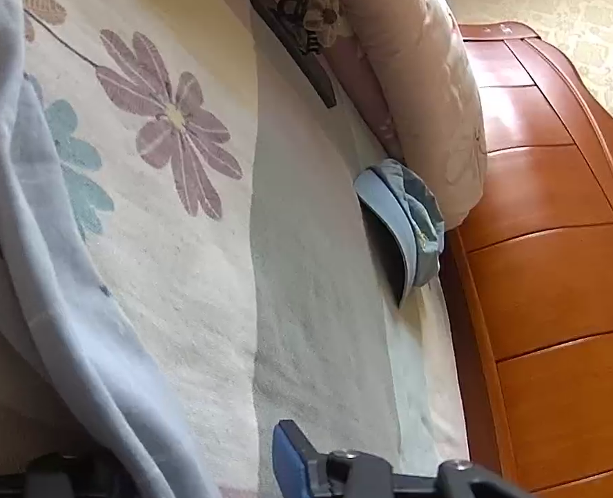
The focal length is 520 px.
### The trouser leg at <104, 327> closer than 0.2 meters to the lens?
yes

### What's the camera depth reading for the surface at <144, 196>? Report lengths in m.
0.200 meters

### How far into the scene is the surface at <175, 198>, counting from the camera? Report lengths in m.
0.221 meters

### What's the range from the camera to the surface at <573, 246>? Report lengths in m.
1.029 meters

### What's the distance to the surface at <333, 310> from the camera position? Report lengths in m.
0.359 meters

